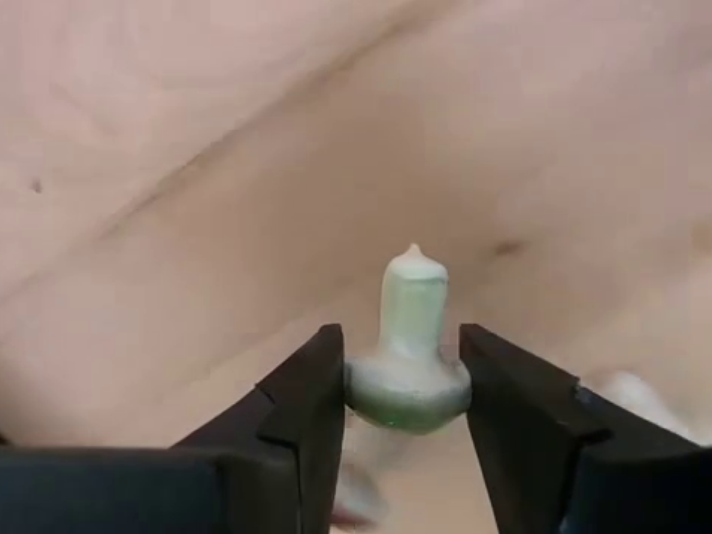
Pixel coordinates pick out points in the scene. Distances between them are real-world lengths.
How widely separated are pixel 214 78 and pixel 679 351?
0.143m

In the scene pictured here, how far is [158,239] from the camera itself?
0.122 m

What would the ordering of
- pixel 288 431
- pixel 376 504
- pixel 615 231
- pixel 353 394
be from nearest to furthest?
pixel 288 431 < pixel 353 394 < pixel 615 231 < pixel 376 504

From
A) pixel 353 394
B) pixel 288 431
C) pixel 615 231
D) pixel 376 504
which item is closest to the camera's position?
pixel 288 431

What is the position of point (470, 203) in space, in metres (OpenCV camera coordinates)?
(0.028, -0.016, 0.120)

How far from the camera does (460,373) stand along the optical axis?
99 mm

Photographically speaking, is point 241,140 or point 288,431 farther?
point 241,140

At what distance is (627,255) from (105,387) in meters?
0.147

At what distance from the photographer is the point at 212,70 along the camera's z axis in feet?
0.357

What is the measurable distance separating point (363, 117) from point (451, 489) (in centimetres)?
11.5

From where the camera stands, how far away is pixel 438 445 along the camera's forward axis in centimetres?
14.5

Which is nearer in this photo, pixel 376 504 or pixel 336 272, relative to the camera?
pixel 336 272

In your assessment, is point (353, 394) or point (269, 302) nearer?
point (353, 394)

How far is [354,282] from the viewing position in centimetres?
12.7

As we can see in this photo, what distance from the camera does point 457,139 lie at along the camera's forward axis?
0.115m

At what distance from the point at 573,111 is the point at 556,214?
2.5cm

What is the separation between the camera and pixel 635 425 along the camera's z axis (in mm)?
63

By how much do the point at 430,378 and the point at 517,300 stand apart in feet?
0.149

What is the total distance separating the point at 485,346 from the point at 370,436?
0.215 ft

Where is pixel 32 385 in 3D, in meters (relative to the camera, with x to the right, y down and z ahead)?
(-0.092, 0.034, 0.136)

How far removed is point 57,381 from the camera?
136mm

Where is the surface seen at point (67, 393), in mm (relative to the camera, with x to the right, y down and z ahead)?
(-82, 36, 137)

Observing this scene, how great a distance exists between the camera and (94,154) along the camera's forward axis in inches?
4.51
